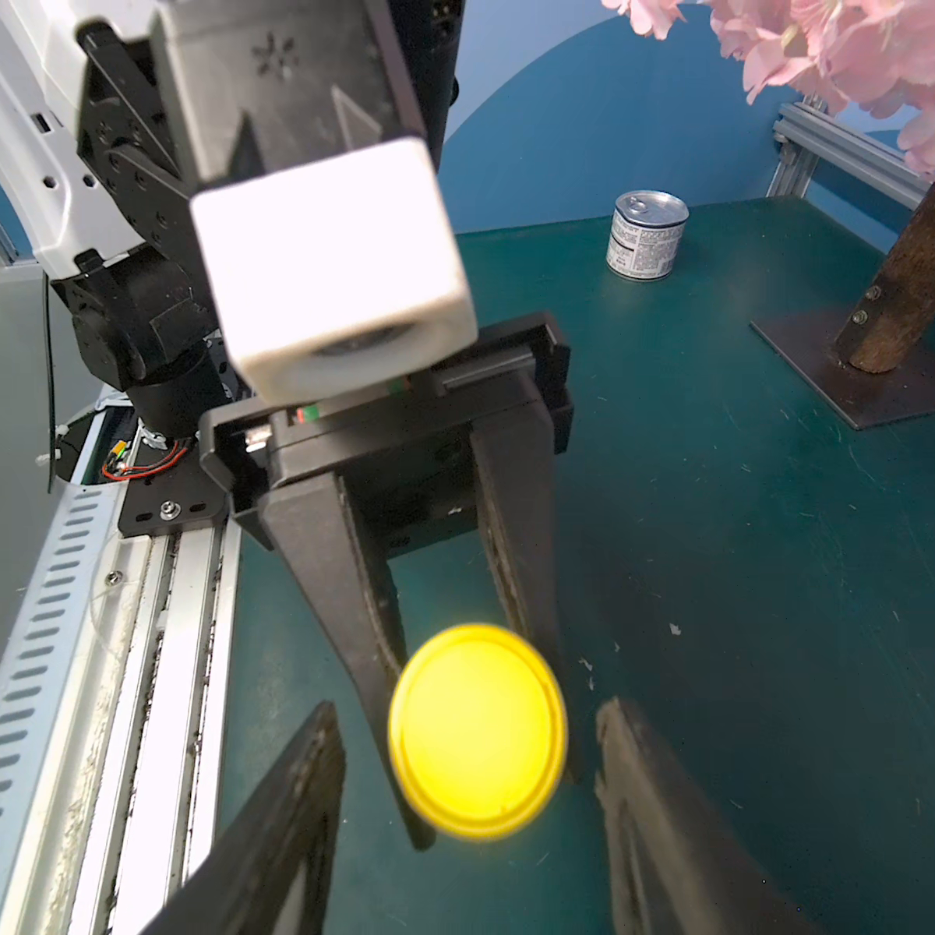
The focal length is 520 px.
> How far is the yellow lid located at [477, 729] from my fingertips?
0.3cm
